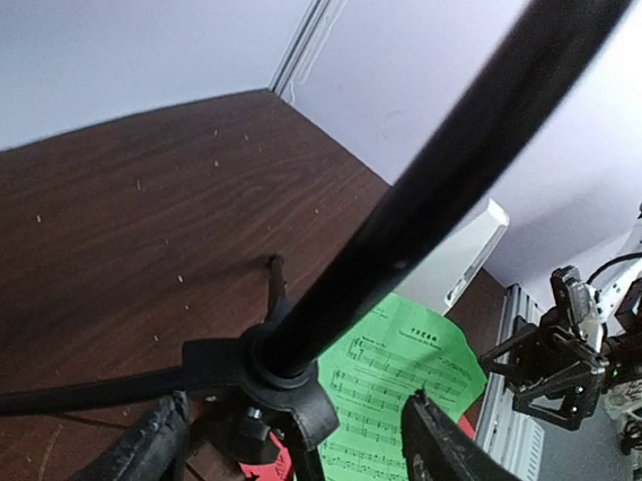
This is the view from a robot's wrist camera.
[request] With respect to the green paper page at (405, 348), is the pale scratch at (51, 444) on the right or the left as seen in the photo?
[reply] left
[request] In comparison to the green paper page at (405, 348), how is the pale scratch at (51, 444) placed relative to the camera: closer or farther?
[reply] closer
